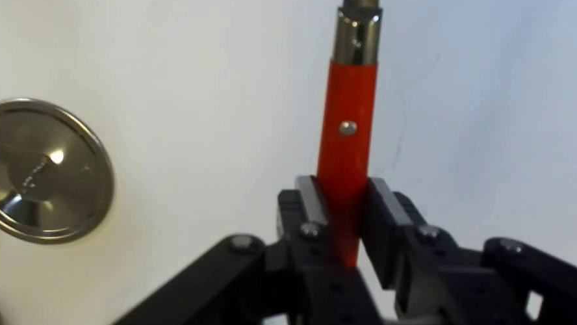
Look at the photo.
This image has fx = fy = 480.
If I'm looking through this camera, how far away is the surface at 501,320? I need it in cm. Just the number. 9.3
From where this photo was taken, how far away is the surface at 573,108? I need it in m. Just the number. 0.281
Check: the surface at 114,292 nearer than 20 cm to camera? nope
